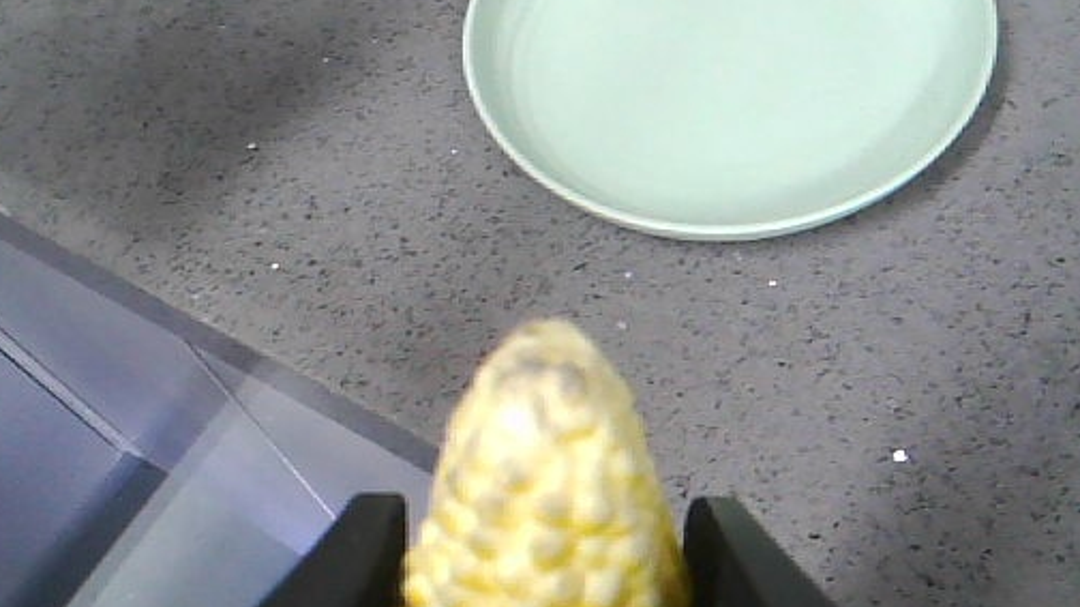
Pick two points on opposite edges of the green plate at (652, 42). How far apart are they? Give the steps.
True size ≈ 19.5 cm
Endpoints: (463, 42), (995, 42)
Apparent size = 995 - 463 = 532 px
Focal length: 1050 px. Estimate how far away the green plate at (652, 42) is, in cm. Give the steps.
Distance from the camera = focal length * true size / apparent size = 1050 * 19.5 / 532 = 38.5 cm
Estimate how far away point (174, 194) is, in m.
0.422
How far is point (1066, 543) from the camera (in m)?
0.316
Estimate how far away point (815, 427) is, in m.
0.342
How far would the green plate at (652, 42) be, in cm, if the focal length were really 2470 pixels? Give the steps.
Distance from the camera = focal length * true size / apparent size = 2470 * 19.5 / 532 = 90.5 cm
